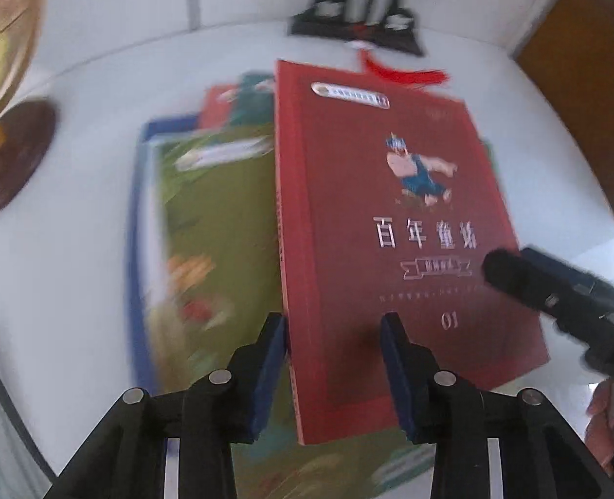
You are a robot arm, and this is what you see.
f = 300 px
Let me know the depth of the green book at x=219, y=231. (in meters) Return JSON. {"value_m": 0.15}
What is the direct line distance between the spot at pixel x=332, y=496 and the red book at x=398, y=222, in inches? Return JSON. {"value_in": 6}
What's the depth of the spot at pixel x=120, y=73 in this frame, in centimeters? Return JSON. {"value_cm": 22}
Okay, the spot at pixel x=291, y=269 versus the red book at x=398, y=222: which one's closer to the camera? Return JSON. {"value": "spot at pixel x=291, y=269"}
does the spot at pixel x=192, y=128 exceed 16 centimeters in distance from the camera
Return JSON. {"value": true}
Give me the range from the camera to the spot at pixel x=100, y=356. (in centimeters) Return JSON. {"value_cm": 14}
